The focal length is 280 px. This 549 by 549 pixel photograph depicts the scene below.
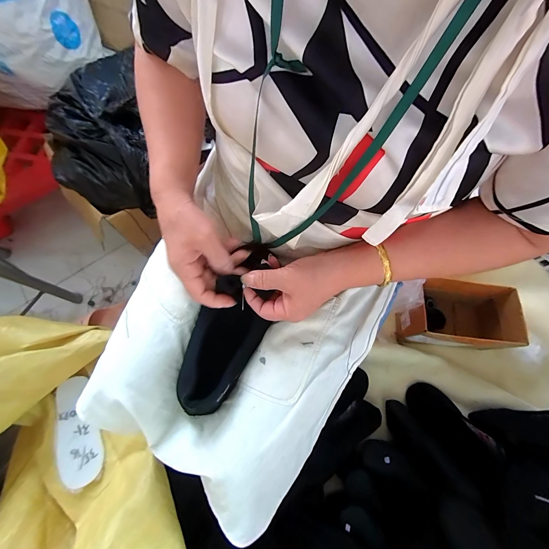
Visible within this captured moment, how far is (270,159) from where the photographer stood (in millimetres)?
255

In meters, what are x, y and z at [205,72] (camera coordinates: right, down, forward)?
(-0.055, -0.161, 0.224)

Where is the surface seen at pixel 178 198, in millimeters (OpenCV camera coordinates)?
(-104, -83, 306)

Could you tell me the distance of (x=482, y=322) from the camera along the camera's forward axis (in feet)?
2.461

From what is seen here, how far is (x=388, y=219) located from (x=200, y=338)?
0.250 m

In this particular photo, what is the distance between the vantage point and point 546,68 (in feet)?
0.435

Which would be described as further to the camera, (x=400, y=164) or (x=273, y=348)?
(x=273, y=348)

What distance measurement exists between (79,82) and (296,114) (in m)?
0.653

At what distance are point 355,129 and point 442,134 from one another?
0.166 ft

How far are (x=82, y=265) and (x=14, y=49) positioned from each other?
0.573 meters

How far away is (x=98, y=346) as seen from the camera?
568 mm

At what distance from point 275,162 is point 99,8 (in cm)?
103.2

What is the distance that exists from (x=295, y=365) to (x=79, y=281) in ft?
2.687

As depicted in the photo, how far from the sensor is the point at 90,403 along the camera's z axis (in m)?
0.338

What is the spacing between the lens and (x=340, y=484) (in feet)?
1.975

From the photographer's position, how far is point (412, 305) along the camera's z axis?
0.654m

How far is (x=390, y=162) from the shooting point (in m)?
0.192

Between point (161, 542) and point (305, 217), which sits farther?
point (161, 542)

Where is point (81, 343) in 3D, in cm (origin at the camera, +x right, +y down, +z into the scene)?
(-38.3, 13.7, 55.5)

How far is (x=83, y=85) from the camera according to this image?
59.7 centimetres

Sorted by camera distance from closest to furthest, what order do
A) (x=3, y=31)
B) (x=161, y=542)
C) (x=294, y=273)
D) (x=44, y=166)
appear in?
(x=294, y=273)
(x=161, y=542)
(x=3, y=31)
(x=44, y=166)

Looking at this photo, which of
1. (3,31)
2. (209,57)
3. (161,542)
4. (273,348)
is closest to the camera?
(209,57)

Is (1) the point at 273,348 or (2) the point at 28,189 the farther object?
(2) the point at 28,189
